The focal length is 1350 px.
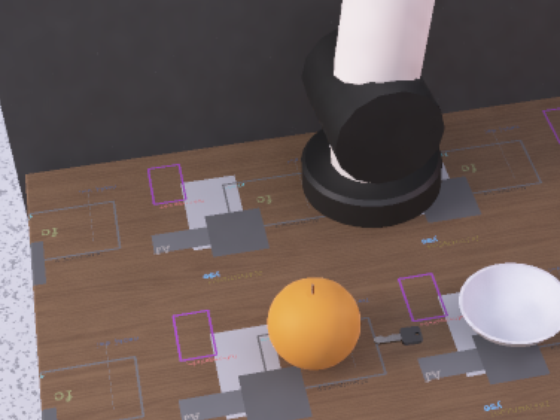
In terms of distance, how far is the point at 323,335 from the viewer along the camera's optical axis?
3.590 feet

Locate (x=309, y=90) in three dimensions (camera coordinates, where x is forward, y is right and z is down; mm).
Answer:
(1261, 27, -112)

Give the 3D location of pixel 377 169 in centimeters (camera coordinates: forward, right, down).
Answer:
(122.8, 8.9, -3.7)

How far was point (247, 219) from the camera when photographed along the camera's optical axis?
4.217 feet

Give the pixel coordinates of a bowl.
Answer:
(514, 304)

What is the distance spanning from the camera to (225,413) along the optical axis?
111.2 cm

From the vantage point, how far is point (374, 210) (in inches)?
49.16

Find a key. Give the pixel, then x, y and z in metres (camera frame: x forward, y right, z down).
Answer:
(404,335), at (1.161, 0.108, 0.109)

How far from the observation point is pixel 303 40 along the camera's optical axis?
1.33 meters

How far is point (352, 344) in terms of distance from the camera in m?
1.11

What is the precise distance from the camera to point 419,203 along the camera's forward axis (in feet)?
4.14

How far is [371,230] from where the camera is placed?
1.27 m
